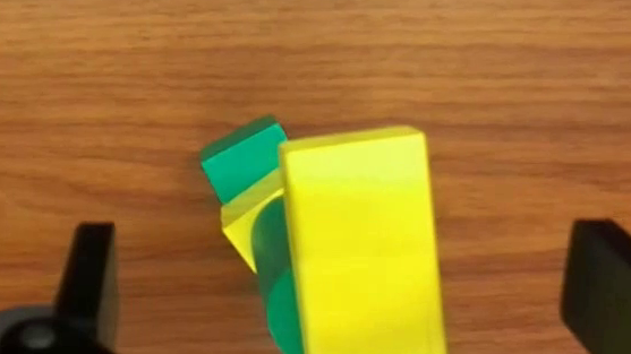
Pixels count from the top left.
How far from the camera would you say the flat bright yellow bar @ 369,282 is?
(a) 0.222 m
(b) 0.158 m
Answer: b
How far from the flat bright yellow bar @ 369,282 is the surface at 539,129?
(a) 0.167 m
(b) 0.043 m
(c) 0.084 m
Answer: a
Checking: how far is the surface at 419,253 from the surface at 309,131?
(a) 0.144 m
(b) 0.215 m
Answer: a
